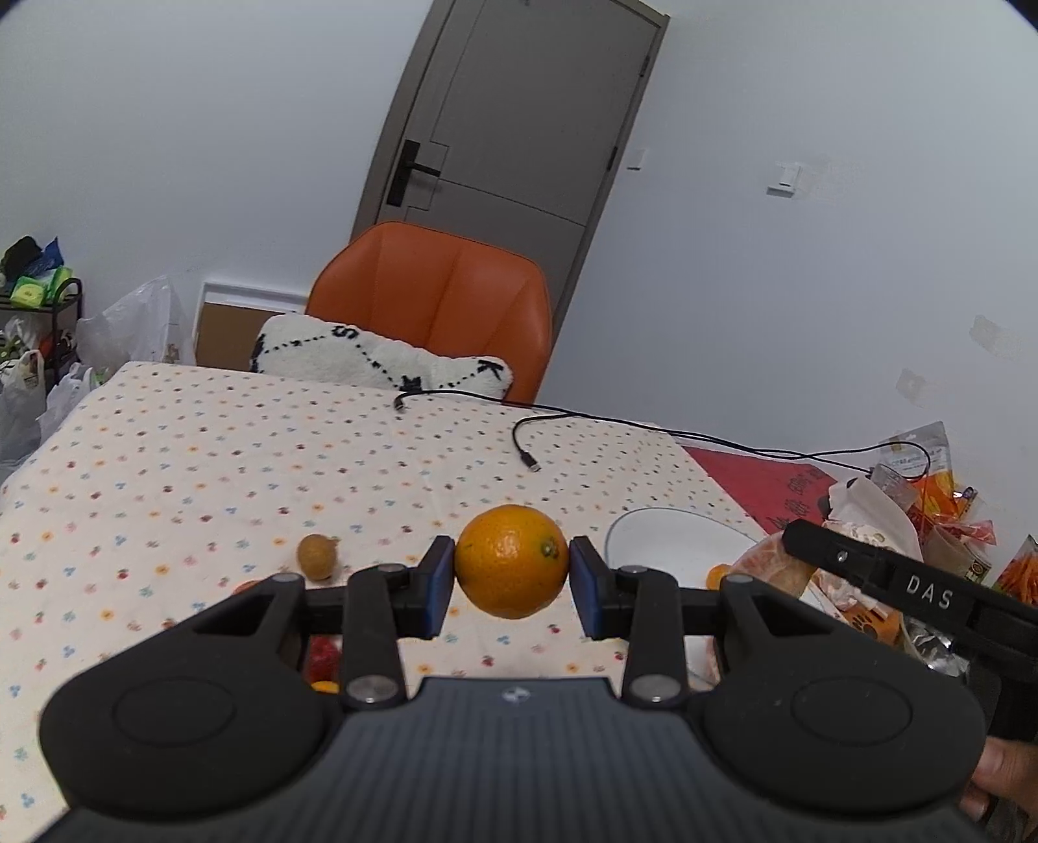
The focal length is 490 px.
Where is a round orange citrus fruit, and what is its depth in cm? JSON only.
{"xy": [511, 561], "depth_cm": 13.7}
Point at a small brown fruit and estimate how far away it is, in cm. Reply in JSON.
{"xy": [316, 556], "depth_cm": 25.2}
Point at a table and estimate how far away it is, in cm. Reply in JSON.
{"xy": [195, 467], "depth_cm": 30.0}
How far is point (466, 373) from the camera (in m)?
0.848
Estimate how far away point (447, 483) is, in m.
0.401
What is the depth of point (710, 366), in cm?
121.8
